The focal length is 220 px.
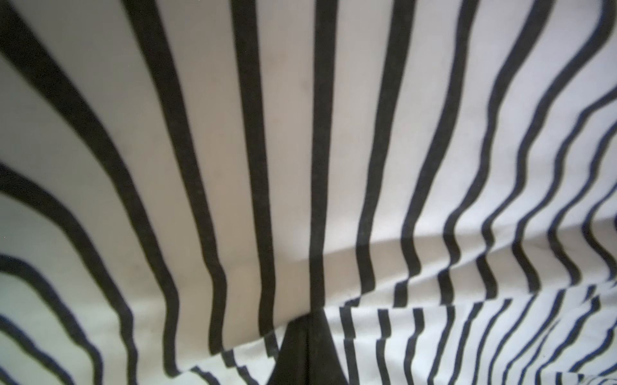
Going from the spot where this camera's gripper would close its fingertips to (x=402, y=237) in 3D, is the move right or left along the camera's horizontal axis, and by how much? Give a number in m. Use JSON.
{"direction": "right", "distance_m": 0.040}

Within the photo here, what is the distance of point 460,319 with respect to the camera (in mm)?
111

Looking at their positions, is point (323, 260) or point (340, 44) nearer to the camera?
point (340, 44)

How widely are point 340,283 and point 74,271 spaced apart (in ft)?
0.295

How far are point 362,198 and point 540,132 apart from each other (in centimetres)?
6.0

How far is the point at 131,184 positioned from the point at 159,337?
0.201 feet

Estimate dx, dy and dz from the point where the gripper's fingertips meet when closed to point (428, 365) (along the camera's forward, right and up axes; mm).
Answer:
(32, 72, -45)

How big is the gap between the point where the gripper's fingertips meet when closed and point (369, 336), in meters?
0.036

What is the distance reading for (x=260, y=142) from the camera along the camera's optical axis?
2.49 inches

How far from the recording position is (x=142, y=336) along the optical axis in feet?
0.275

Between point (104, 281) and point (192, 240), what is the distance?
3.2 centimetres

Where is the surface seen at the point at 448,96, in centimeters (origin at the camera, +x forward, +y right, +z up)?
(6.2, 4.1, 2.6)

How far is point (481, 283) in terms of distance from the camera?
0.316 ft

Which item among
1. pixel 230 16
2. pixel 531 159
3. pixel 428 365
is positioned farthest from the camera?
pixel 428 365

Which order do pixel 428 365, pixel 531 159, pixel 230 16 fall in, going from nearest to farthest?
pixel 230 16, pixel 531 159, pixel 428 365

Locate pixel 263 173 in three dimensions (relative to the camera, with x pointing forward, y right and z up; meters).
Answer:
(0.067, -0.014, 0.005)

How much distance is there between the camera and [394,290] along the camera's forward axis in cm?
9.3

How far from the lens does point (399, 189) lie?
0.251 feet

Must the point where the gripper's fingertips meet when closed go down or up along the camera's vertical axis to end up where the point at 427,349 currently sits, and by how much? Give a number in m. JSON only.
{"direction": "down", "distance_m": 0.031}

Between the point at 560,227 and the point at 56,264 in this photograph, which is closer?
the point at 56,264

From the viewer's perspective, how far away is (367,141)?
0.067m

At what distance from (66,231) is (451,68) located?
0.393ft

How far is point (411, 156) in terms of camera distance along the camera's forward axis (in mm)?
71

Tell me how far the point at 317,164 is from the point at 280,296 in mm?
50

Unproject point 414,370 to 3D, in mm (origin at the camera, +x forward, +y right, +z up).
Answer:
(126, 63, -98)

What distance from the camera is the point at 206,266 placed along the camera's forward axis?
0.079 meters

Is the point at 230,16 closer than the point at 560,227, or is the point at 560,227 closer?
the point at 230,16
